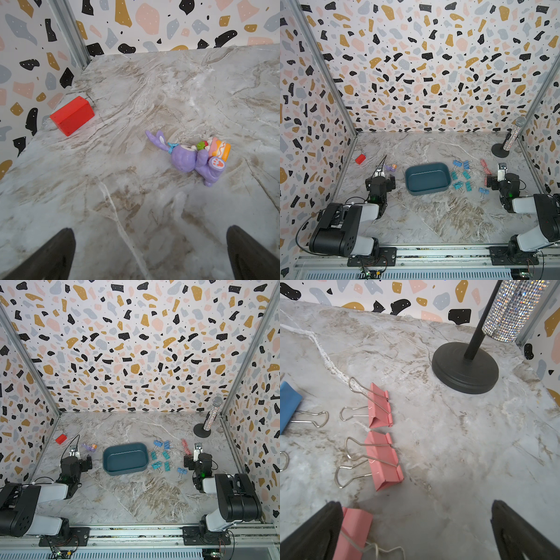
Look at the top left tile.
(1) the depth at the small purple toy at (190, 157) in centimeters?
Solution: 15.7 centimeters
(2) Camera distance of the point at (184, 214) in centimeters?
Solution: 15.6 centimeters
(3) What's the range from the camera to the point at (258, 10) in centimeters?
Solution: 32.3 centimeters
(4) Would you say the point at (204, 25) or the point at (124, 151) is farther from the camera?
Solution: The point at (204, 25)
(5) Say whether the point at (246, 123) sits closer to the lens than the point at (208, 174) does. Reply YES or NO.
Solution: NO
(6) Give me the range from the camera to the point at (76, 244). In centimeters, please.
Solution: 16.2 centimeters
